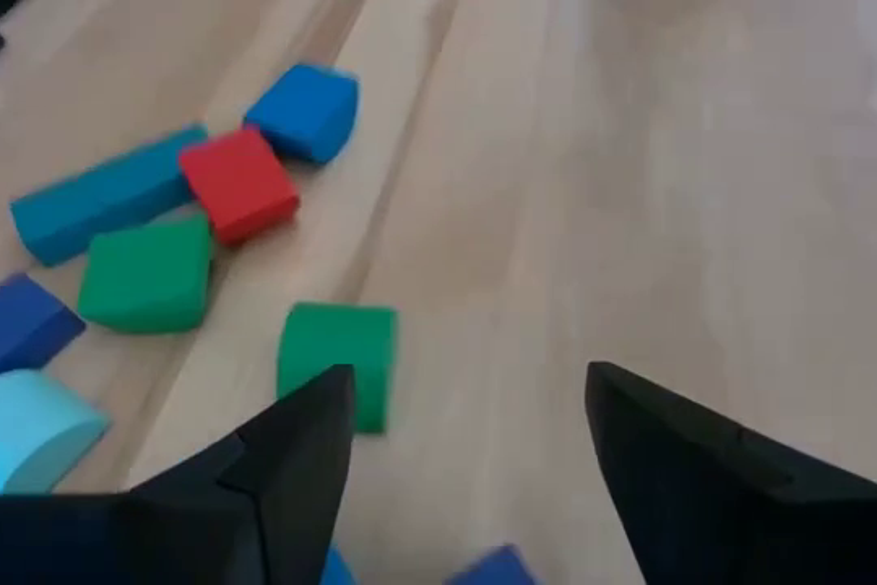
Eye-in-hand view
Question: For the small blue block at pixel (x=108, y=200) to come early in a sideways sweep across the picture, which side should the sweep start on, left or right?
Answer: Left.

Question: To avoid crossing, the arm entering from the image's right edge should take which object, the green block at pixel (x=143, y=290) or the light teal block at pixel (x=10, y=437)?
Answer: The green block.

Question: Scanning this image right to left, as in Arabic, would you reach the light teal block at pixel (x=10, y=437) after or before the centre?
Answer: After.

